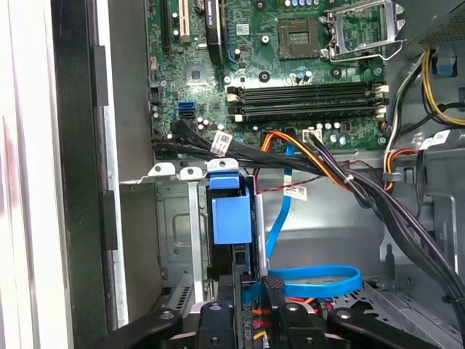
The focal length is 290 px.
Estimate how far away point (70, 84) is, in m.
0.145
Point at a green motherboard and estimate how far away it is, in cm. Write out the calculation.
Location: (273, 38)
Edge pixels: (150, 75), (383, 75)
Size in pixels = 383 - 150 = 233 px
Physical size ≈ 24.4 cm
Depth = focal length × physical size / size in pixels = 290 × 24.4 / 233 = 30.4 cm
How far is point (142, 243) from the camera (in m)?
0.251
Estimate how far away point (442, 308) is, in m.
0.237
